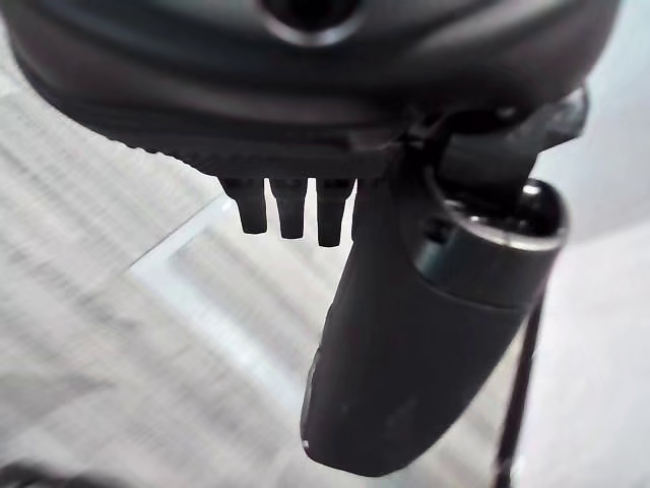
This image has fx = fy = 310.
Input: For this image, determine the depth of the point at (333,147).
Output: around 6.1 centimeters
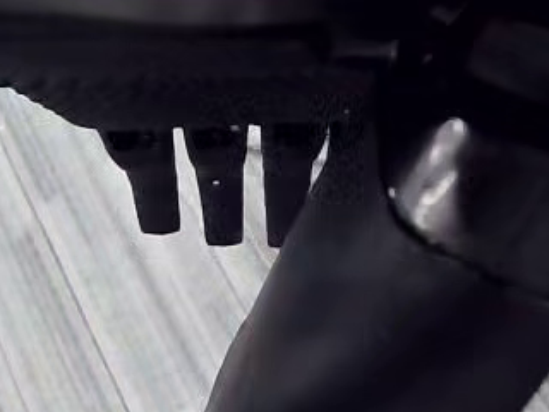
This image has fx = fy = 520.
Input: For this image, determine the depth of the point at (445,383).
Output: around 6.8 centimeters
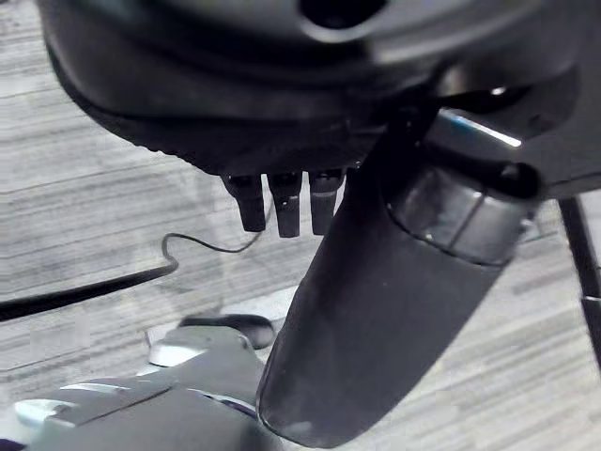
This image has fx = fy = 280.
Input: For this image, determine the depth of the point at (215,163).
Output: around 8.2 centimeters
